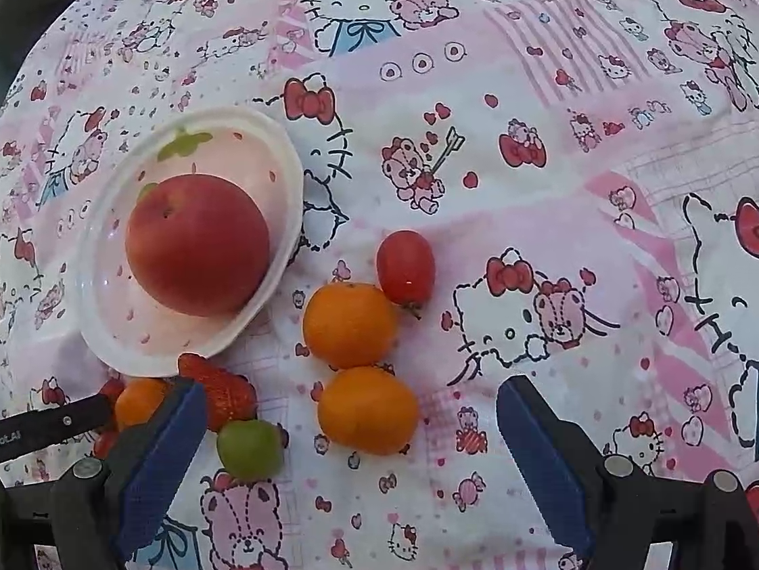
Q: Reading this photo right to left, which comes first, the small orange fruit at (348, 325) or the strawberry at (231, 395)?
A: the small orange fruit
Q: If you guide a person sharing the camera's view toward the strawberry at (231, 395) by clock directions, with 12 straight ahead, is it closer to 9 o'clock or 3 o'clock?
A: 9 o'clock
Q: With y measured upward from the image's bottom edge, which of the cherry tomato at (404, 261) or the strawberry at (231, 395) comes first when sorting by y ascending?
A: the strawberry
